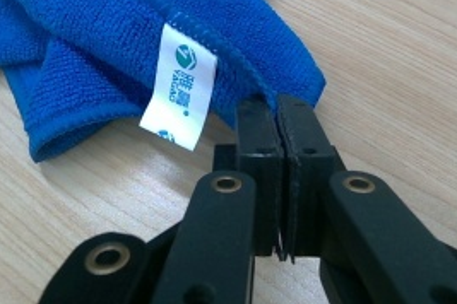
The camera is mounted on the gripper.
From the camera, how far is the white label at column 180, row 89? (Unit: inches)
approx. 4.4 in
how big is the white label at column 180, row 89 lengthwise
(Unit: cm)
approx. 3.2 cm
